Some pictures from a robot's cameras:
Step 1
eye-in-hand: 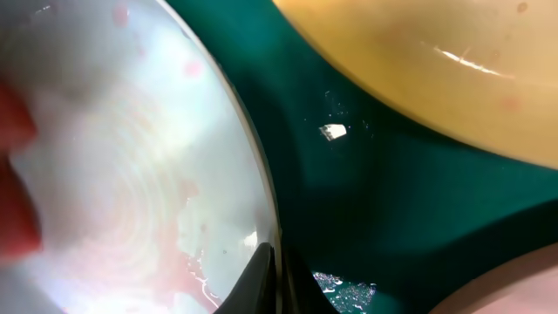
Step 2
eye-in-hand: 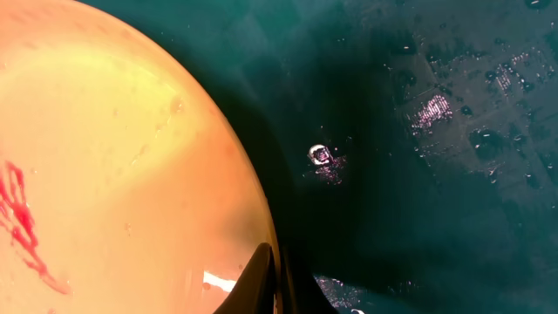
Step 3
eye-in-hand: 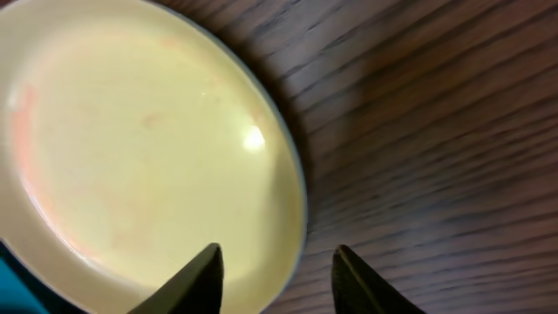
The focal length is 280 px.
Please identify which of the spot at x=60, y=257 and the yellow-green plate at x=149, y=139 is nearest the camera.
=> Going with the yellow-green plate at x=149, y=139.
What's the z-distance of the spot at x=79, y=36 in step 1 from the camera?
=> Roughly 11 centimetres.
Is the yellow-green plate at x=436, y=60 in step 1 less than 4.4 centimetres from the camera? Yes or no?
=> no
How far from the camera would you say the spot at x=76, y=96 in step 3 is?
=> Its depth is about 15 centimetres.
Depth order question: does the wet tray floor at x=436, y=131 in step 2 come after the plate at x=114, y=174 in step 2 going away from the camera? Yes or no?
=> no
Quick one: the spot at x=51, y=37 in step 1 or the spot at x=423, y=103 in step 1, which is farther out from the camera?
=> The spot at x=51, y=37 in step 1, it's more distant.
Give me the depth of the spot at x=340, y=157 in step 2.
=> About 9 centimetres from the camera.
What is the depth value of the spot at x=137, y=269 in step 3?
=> I'd estimate 18 centimetres.
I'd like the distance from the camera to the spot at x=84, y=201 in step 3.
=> 17 centimetres from the camera.
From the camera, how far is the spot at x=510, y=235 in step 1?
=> It's about 8 centimetres away.
